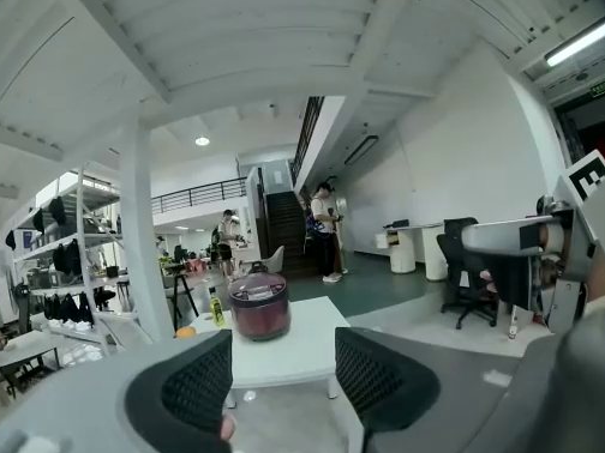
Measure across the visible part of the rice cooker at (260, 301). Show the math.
Real size ≈ 21.9 cm
Endpoints: (229, 304), (288, 299)
Size in the image = √((288 - 229)² + (304 - 299)²) = 59 px
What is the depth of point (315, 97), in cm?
289.3
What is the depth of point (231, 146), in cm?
588.6
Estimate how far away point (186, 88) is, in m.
1.401
